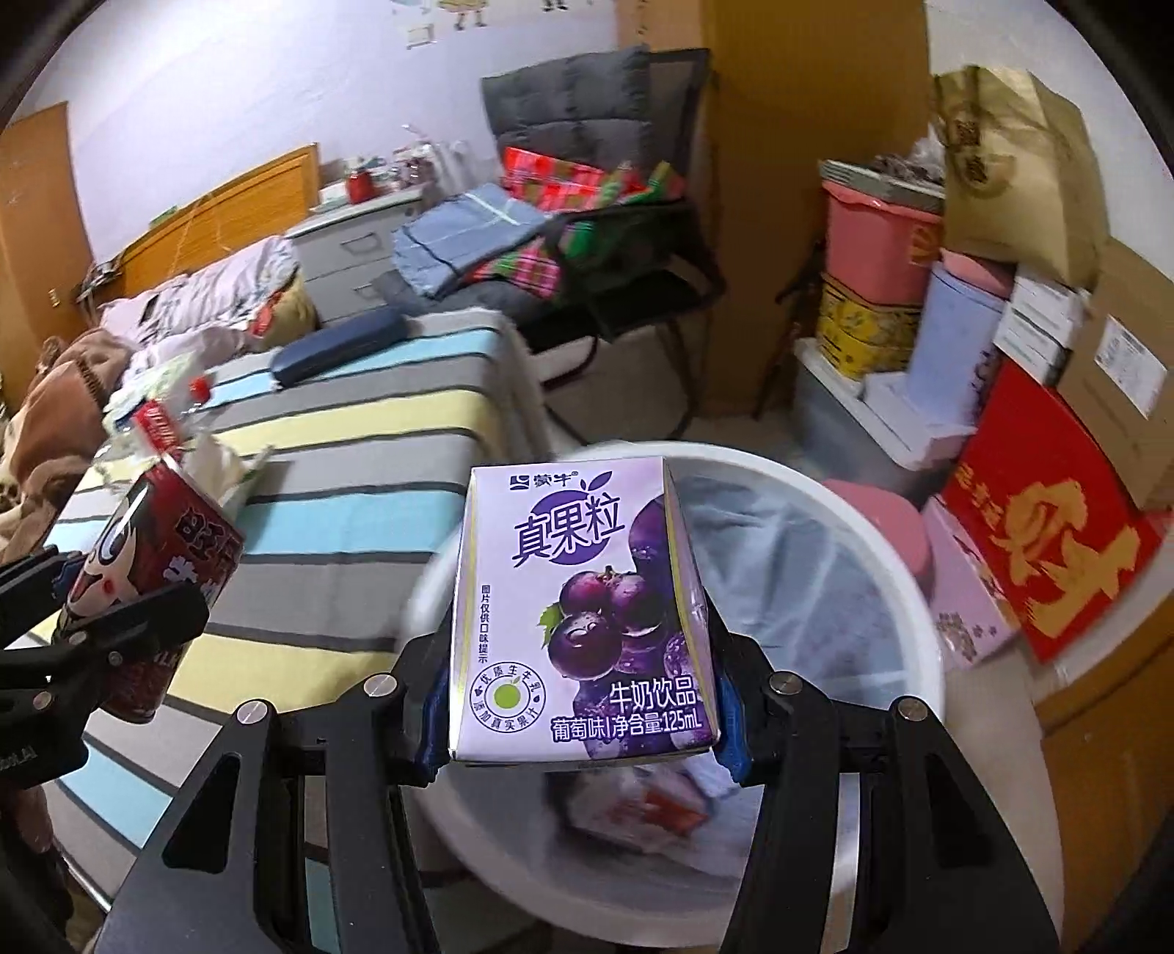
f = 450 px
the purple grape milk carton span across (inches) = 2.0
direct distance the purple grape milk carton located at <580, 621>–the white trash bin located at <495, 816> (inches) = 4.5
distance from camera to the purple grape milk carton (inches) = 3.3
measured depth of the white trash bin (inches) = 5.3
